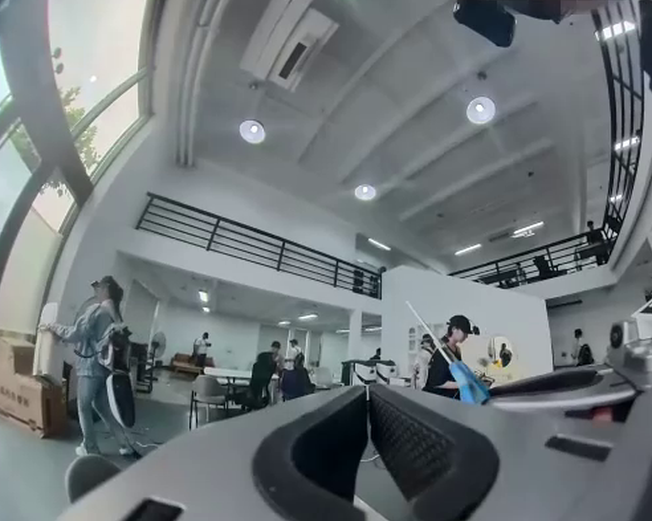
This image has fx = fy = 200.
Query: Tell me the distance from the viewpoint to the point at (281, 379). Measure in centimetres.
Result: Approximately 300.2 centimetres.
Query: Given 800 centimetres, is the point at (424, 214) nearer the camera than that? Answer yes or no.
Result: Yes.
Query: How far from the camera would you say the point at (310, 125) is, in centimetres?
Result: Approximately 409.3 centimetres.
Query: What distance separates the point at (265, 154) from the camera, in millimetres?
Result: Approximately 4824 millimetres.
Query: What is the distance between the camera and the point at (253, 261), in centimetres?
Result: Approximately 396.8 centimetres.
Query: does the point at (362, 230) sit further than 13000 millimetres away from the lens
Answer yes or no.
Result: No.
